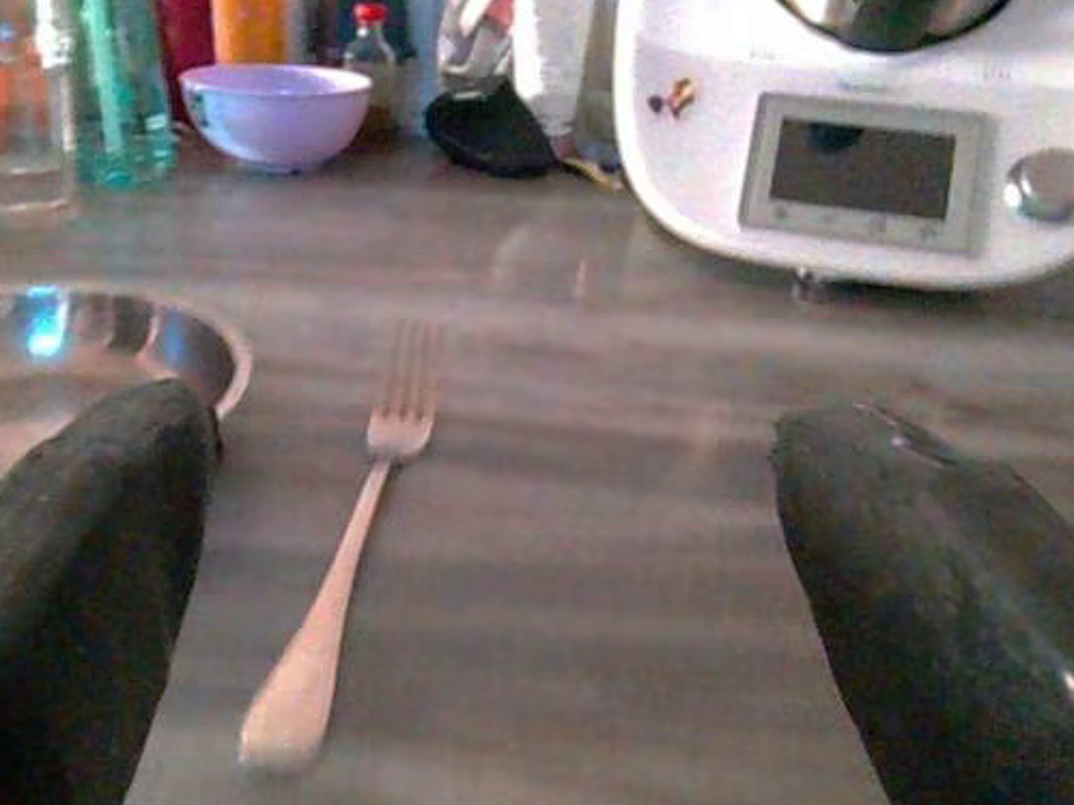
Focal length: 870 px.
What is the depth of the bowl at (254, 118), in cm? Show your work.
Real span ≈ 12.0 cm
Endpoints: (192, 118), (362, 118)
Span in the image = 362 − 192 = 170 px
Depth = focal length × real span ÷ span in the image = 870 × 12.0 ÷ 170 = 61.4 cm
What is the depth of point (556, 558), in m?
0.257
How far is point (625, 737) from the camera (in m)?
0.200
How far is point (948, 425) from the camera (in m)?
0.352
